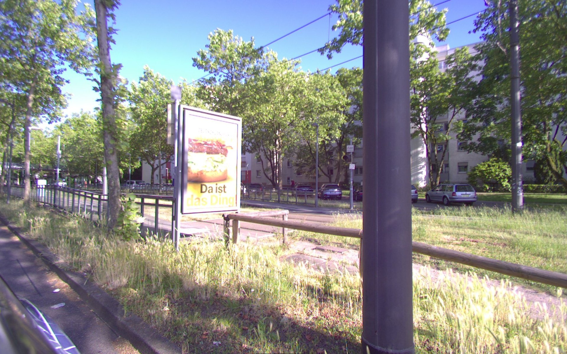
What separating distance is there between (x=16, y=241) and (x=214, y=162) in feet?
19.2

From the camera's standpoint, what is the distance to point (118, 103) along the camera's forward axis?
5.52 meters

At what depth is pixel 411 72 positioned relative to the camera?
193cm

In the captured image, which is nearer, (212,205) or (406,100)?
(406,100)

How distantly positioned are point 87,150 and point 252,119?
118 feet

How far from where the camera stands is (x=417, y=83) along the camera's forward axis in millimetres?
1981

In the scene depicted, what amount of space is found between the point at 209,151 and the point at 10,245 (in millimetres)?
5539

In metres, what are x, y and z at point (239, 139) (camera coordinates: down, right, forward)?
(-0.75, -0.85, 6.23)

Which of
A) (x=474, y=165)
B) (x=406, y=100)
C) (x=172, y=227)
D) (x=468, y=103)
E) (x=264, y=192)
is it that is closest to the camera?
(x=406, y=100)

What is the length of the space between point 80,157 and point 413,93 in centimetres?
6492

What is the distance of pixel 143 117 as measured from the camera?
92.9 feet

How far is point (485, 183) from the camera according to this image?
36.4m

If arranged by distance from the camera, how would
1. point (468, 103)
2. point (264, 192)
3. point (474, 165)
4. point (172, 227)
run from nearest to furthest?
point (172, 227)
point (264, 192)
point (468, 103)
point (474, 165)

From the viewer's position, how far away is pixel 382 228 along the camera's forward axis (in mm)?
8542

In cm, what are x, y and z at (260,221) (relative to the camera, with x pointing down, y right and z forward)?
(162, -70, 1078)

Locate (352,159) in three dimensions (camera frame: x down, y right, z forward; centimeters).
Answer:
(-256, 1166, 4675)

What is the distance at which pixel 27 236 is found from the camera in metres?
7.40

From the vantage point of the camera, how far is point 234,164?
619 cm

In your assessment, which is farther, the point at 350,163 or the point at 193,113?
the point at 350,163

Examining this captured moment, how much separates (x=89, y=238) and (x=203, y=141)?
4.04 m

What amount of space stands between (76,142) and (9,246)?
48.3 metres

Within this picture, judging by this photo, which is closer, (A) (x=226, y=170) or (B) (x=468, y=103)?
(A) (x=226, y=170)

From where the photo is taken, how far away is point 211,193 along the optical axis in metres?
5.74
